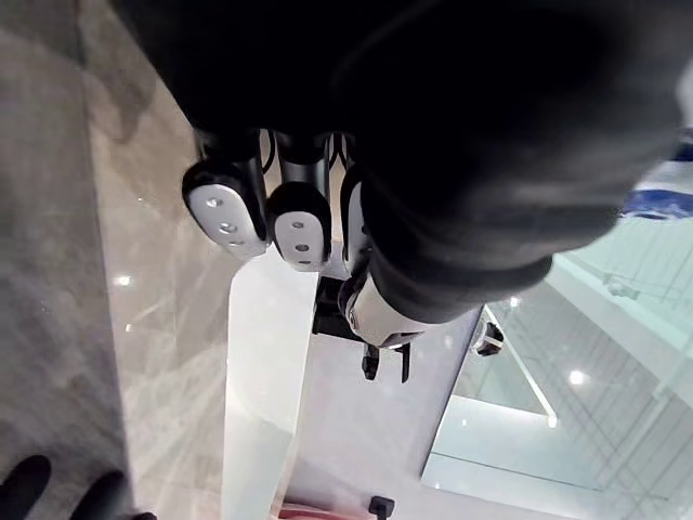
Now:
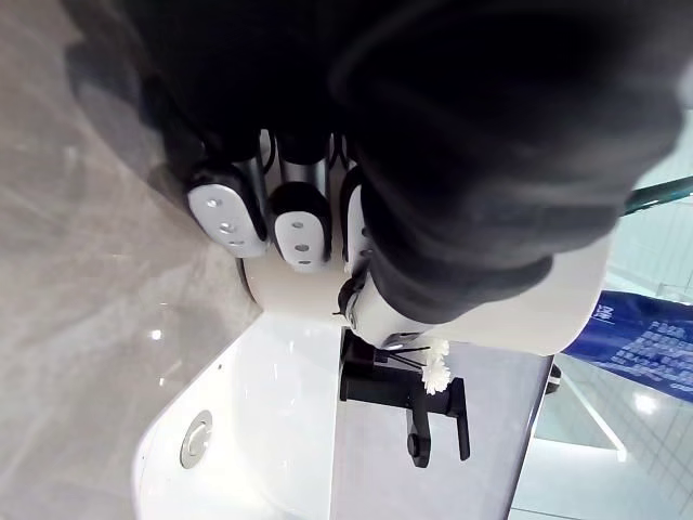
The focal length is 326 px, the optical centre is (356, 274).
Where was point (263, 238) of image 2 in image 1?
on the gripper
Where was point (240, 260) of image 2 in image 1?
hidden
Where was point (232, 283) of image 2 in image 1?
hidden
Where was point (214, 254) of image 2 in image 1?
hidden
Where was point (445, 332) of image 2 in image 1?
hidden
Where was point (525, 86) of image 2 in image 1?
on the gripper
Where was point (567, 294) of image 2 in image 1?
hidden
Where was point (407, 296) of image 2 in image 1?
on the gripper
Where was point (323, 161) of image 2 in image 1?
on the gripper
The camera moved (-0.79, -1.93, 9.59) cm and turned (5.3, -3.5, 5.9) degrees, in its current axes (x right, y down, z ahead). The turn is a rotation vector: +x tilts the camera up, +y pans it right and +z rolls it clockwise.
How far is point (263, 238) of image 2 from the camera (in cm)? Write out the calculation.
Same point in image 1: it moves with the camera, so can't triangulate
Depth ≈ 11.2 cm
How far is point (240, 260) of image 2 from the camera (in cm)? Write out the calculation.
Same point in image 1: hidden, so can't triangulate
Depth ≈ 14.7 cm
